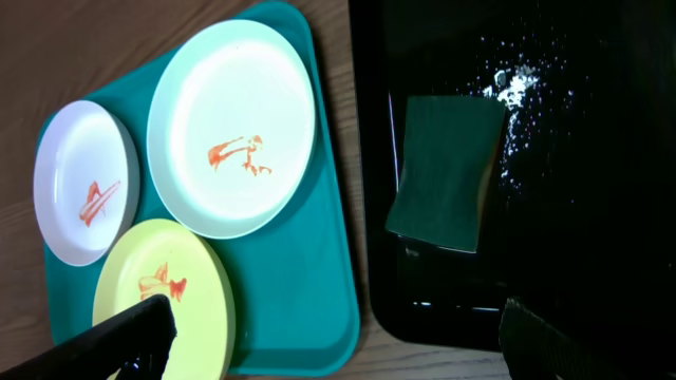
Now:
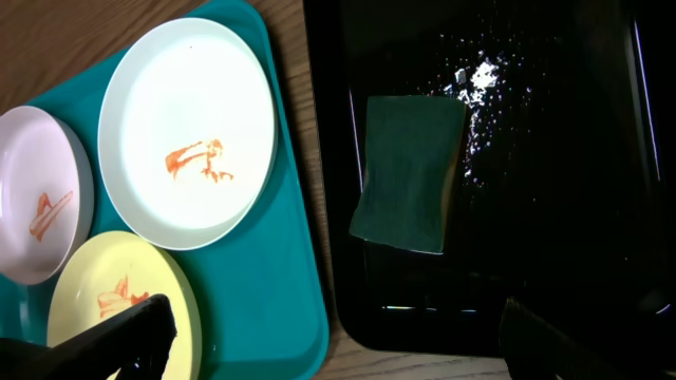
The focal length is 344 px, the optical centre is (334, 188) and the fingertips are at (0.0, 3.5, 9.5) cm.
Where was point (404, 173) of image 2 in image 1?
[441, 171]
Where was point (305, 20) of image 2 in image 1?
[351, 22]
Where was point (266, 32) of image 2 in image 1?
[310, 33]
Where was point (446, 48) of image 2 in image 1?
[486, 50]
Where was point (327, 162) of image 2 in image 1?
[366, 158]
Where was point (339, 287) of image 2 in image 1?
[373, 281]
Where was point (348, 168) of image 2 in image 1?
[385, 165]
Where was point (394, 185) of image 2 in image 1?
[431, 182]
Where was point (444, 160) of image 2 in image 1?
[481, 161]
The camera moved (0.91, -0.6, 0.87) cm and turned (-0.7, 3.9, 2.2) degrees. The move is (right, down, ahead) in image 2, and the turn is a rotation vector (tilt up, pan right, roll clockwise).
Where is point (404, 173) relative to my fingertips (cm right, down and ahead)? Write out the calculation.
In image 1: (441, 171)
Lens distortion: small, but there's too little parallax to triangulate reliably
Estimated depth ≈ 20.2 cm
Right of the camera = (x - centre x) · depth / focal length = (404 - 334) · 20.2 / 344 = 4.1 cm
Down from the camera = (y - centre y) · depth / focal length = (173 - 188) · 20.2 / 344 = -0.9 cm
From the fingertips = (right, down, depth) - fingertips = (4.1, -0.9, 20.2) - (0.0, 3.5, 9.5) = (4.1, -4.4, 10.7) cm
Would closing now pinch that exact spot? no
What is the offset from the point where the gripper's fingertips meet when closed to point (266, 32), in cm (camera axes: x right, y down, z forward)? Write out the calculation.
In image 1: (310, 33)
Lens distortion: small
With the camera's turn undone = (310, 33) rotated by (0.7, -3.9, -2.2) degrees = (280, 28)
Disparity in x = 280 - 266 = 14 px
Pixels from centre = 280 - 334 = -54 px
Depth = (focal length · move right - pixels from centre · move ahead) / disparity = (344 · 0.91 - (-54) · 0.87) / 14 = (313.04 - (-46.98)) / 14 = 360.02 / 14 = 25.7 cm
Right of the camera = (x - centre x) · depth / focal length = (266 - 334) · 25.7 / 344 = -5.1 cm
Down from the camera = (y - centre y) · depth / focal length = (32 - 188) · 25.7 / 344 = -11.7 cm
From the fingertips = (right, down, depth) - fingertips = (-5.1, -11.7, 25.7) - (0.0, 3.5, 9.5) = (-5.1, -15.2, 16.2) cm
Would closing now pinch that exact spot? no
